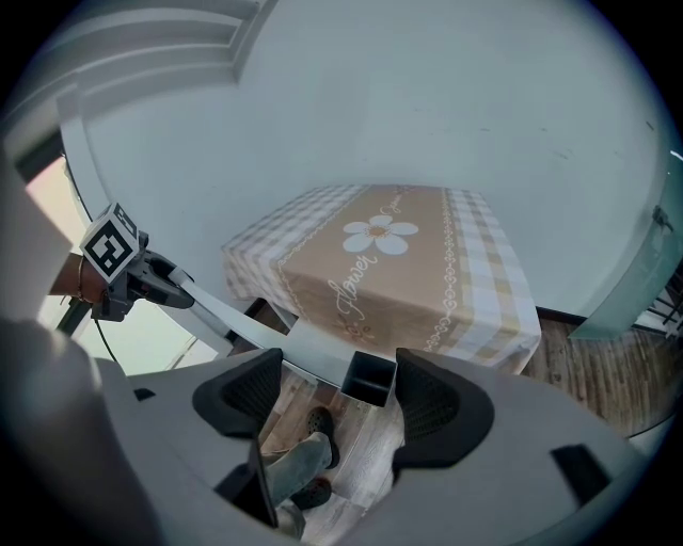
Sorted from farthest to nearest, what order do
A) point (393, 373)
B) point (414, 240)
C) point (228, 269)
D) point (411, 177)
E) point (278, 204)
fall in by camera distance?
point (278, 204) → point (411, 177) → point (228, 269) → point (414, 240) → point (393, 373)

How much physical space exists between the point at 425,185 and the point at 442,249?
52.2 centimetres

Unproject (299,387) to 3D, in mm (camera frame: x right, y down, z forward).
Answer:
(-230, 641, 761)

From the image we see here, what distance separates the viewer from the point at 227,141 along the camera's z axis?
675 millimetres

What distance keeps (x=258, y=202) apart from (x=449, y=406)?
125.9cm

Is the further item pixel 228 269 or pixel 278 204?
pixel 278 204

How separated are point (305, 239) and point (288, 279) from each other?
112 mm

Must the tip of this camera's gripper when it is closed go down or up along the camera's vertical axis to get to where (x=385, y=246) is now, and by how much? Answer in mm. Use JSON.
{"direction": "up", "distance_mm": 102}

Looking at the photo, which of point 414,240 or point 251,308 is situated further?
point 251,308

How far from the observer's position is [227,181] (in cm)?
76.9

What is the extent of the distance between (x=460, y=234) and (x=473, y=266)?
0.354ft

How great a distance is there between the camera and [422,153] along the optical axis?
0.55 meters

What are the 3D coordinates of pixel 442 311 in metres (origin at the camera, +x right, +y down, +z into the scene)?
(0.134, 0.053, 0.189)

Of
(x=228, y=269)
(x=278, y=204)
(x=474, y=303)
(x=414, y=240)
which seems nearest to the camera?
(x=474, y=303)

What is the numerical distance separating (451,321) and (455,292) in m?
0.04

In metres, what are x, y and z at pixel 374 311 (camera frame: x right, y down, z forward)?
(0.054, 0.066, 0.256)

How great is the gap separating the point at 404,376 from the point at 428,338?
20.1 centimetres

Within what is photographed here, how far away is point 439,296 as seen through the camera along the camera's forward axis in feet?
0.67

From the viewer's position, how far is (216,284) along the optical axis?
84.9cm

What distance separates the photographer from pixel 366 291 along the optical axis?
23.9cm

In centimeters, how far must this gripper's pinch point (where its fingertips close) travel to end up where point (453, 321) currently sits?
17.5

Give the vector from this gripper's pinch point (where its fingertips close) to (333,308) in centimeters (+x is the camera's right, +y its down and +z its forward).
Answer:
(-0.8, 2.2, 21.3)

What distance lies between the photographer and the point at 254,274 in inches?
17.07

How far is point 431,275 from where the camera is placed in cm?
23.4

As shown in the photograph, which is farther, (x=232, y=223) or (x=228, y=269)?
(x=232, y=223)

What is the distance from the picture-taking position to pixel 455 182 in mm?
555

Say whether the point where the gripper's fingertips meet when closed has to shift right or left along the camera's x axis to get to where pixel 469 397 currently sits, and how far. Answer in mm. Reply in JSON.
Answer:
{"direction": "right", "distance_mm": 49}
